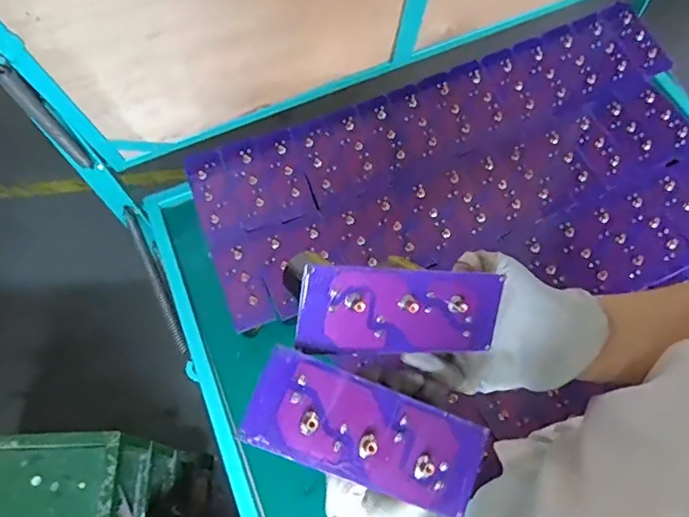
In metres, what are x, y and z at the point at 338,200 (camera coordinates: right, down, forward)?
(-0.008, -0.083, 0.759)

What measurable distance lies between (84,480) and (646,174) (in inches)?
36.78

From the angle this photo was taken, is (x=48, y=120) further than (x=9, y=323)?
No

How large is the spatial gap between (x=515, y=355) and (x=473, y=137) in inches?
19.22

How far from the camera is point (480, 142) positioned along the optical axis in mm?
783

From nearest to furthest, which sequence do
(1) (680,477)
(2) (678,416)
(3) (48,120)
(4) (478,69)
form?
(1) (680,477) → (2) (678,416) → (3) (48,120) → (4) (478,69)

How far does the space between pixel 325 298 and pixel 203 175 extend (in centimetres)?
52.2

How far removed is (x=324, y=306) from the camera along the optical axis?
12.04 inches

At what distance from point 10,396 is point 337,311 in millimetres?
1439

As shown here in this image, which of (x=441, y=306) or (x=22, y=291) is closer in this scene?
(x=441, y=306)

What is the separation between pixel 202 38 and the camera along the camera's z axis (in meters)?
0.544

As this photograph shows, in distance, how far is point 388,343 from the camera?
32.5 cm

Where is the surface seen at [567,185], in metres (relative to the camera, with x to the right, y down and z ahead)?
(0.316, -0.103, 0.757)

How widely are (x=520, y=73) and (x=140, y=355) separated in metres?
1.207

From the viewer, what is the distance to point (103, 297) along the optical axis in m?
1.550

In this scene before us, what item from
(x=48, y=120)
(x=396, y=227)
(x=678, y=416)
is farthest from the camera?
(x=396, y=227)

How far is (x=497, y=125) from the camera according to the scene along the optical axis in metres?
0.794

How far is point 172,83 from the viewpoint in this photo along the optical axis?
58.6cm

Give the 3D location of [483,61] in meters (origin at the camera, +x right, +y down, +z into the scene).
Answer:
(0.217, -0.308, 0.834)

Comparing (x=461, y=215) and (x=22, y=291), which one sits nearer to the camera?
(x=461, y=215)

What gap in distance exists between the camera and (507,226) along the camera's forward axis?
729 mm

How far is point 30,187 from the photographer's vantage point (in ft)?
5.650

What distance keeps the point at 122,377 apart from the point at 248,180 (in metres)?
0.942
